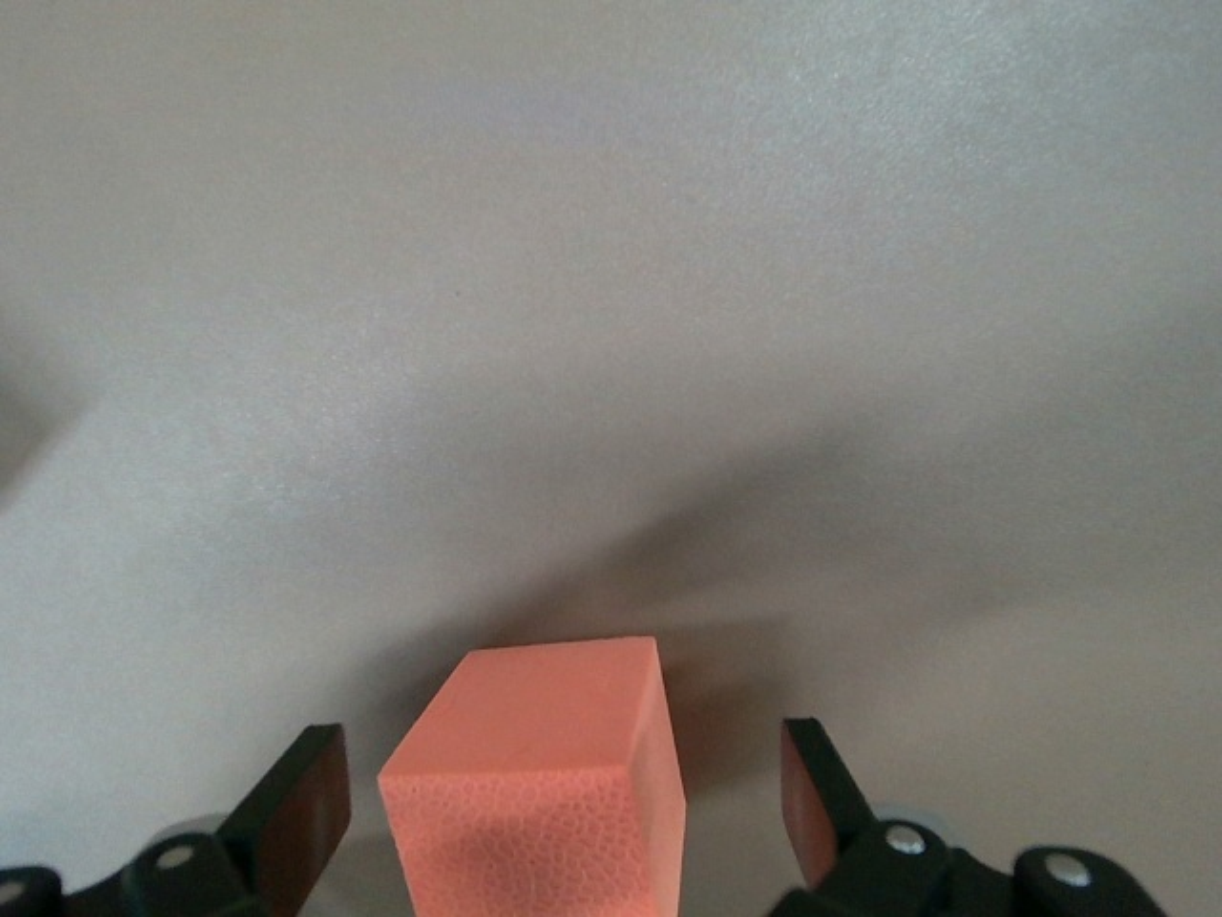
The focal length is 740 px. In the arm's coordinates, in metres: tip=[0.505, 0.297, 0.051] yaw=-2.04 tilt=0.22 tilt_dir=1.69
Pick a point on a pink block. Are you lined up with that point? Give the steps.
Pink block: pixel (531, 791)
Where the gripper would land: (611, 618)
Gap right in the image ≈ -0.007 m
Gap up in the image ≈ -0.013 m
Image right, in the arm's axes = (cos(yaw), sin(yaw)) = (cos(-2.04), sin(-2.04)) = (-0.452, -0.892)
Image up, in the arm's axes = (-sin(yaw), cos(yaw)) = (0.892, -0.452)
Move = gap right · image right + gap up · image up = -0.007 · (-0.452, -0.892) + (-0.013) · (0.892, -0.452) = (-0.008, 0.012) m
Goal = tip + move = (0.505, 0.297) + (-0.008, 0.012) = (0.497, 0.309) m
Length of the move = √((-0.008)² + 0.012²) = 0.014 m
Lined up (within 0.02 m)? 0.014 < 0.02, so yes
